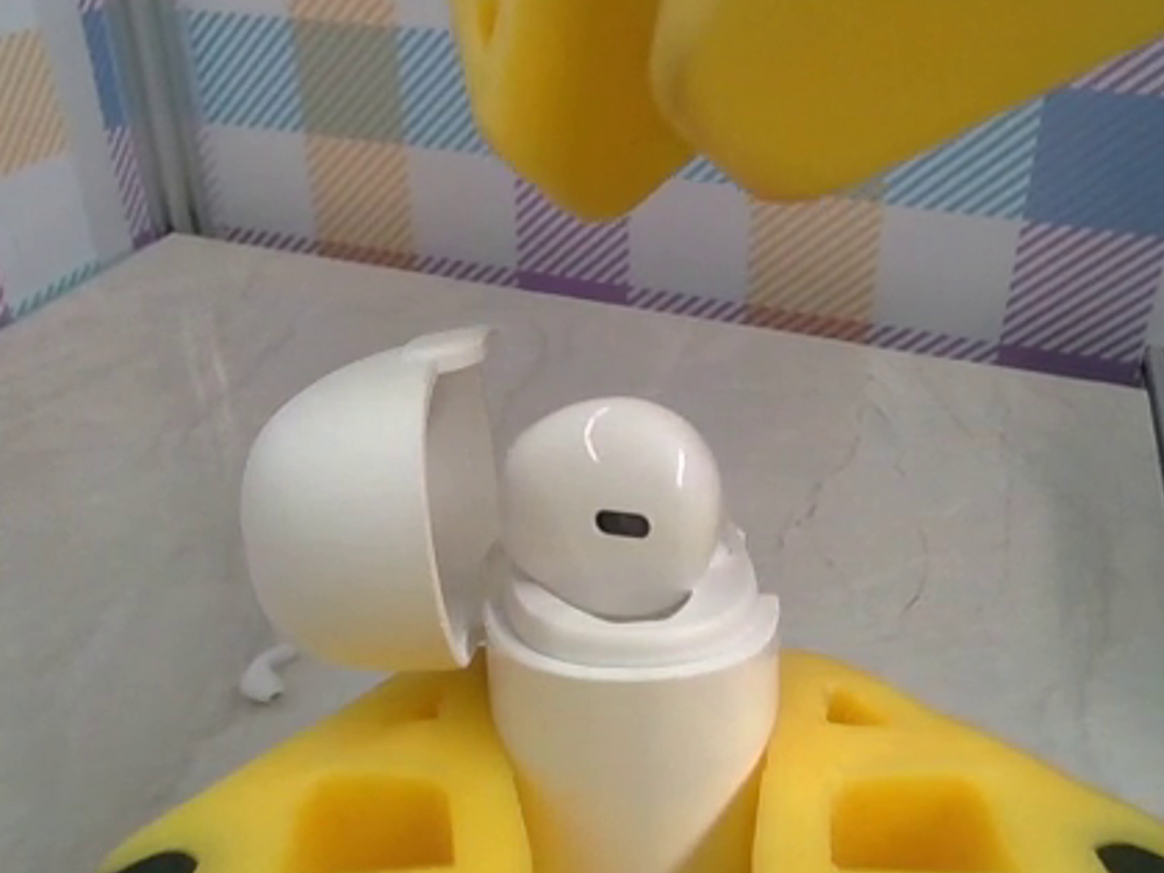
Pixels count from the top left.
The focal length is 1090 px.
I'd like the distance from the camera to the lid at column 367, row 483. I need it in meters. 0.066 meters
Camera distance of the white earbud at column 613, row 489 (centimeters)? 6.8 centimeters
